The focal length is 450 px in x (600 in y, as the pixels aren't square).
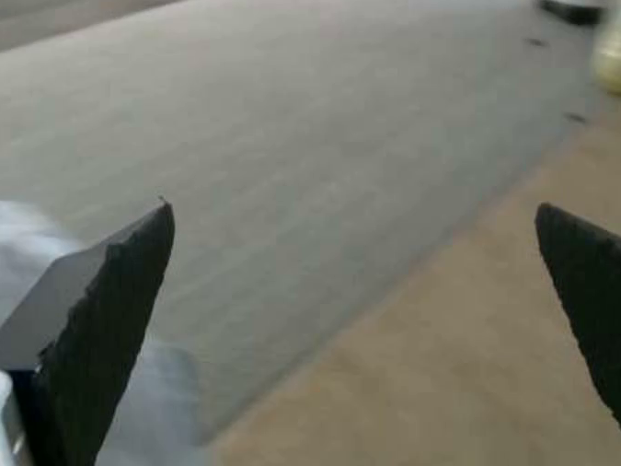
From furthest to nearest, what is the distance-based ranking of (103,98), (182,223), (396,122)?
(103,98) → (396,122) → (182,223)

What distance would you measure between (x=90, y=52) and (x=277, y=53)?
2.935ft

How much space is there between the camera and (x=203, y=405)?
0.639 meters

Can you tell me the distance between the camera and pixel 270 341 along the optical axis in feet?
2.324

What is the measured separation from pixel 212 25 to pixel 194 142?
40.67 inches

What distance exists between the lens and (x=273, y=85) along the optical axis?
1.486m

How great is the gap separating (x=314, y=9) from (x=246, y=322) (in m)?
1.692

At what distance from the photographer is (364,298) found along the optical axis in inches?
29.51

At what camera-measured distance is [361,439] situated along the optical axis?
1.868 ft

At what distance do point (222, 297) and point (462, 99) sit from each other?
83.9 cm

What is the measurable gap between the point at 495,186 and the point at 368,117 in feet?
1.379

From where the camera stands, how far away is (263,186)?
3.397 feet

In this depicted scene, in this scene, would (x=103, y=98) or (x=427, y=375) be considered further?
(x=103, y=98)

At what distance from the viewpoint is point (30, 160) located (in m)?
1.241

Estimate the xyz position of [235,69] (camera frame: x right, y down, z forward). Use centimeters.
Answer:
(-27.3, -45.2, 162.6)

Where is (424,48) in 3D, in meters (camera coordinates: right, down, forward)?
(0.419, -0.509, 1.603)

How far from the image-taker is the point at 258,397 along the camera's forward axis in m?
0.640

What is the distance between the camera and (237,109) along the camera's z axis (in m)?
1.375

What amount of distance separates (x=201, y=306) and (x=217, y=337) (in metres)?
0.075

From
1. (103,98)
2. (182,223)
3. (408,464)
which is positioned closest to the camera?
(408,464)

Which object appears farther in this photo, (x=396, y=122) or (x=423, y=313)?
(x=396, y=122)

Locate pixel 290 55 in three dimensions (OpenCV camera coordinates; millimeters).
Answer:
(-77, -509, 1686)

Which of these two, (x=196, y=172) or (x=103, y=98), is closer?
(x=196, y=172)
